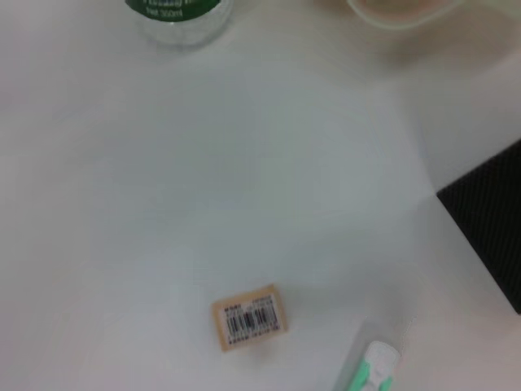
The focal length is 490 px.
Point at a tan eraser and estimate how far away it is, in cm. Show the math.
Location: (248, 318)
Edge pixels: (216, 327), (282, 307)
Size in the image = sqrt((282 - 216)^2 + (327 - 307)^2) = 69 px
Actual size: about 3.2 cm
Distance = focal length * actual size / size in the image = 490 * 3.2 / 69 = 22.7 cm
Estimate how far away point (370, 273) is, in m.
0.241
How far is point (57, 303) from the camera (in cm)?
23.2
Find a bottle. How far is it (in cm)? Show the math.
Location: (174, 22)
Edge pixels: (141, 23), (225, 23)
Size in the image = 225 - 141 = 84 px
Actual size: about 4.3 cm
Distance = focal length * actual size / size in the image = 490 * 4.3 / 84 = 25.1 cm
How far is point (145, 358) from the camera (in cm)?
22.8
